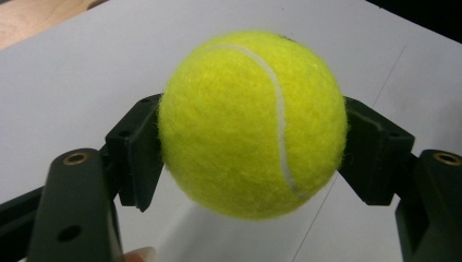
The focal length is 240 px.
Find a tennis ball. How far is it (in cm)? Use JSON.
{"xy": [252, 115], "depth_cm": 7.2}
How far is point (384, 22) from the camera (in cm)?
31.2
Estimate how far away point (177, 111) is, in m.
0.081
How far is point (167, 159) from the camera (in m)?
0.092
